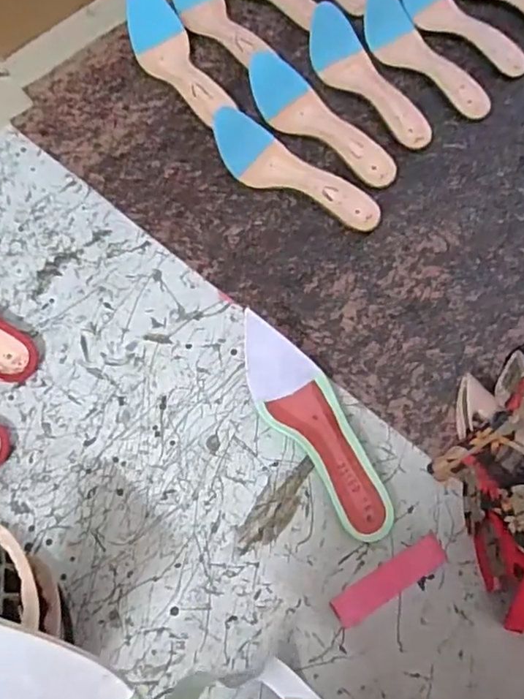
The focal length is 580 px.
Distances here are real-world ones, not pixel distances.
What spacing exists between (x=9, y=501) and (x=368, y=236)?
48.3 cm

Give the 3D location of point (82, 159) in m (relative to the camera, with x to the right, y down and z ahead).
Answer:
(-0.221, -0.235, 0.741)

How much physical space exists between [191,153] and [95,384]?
327 millimetres

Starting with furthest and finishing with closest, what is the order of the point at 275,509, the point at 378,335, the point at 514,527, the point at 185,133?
1. the point at 185,133
2. the point at 378,335
3. the point at 275,509
4. the point at 514,527

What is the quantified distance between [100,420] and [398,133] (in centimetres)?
50.9

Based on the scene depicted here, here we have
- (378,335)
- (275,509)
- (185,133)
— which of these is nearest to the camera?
(275,509)

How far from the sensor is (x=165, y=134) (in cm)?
76.0

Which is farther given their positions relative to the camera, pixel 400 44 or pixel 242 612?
pixel 400 44

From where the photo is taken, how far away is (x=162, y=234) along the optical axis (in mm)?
694

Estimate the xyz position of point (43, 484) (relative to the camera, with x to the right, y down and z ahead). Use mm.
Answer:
(-213, 132, 563)

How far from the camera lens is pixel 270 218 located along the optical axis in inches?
27.73

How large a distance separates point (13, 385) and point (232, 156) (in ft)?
1.190

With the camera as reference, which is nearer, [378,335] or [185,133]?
[378,335]

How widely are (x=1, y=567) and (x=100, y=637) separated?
0.130 m

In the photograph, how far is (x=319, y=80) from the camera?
79.9cm

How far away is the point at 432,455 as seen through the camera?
22.47 inches

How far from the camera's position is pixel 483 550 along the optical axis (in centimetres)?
52.3

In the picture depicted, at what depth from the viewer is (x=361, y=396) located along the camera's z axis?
1.966 ft

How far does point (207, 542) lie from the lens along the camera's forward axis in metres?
0.536

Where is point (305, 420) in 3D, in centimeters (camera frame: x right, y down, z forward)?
(4.4, 7.2, 57.7)

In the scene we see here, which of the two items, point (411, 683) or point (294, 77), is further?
point (294, 77)

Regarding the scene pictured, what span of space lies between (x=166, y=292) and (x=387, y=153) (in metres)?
0.331

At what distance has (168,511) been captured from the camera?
1.804 ft
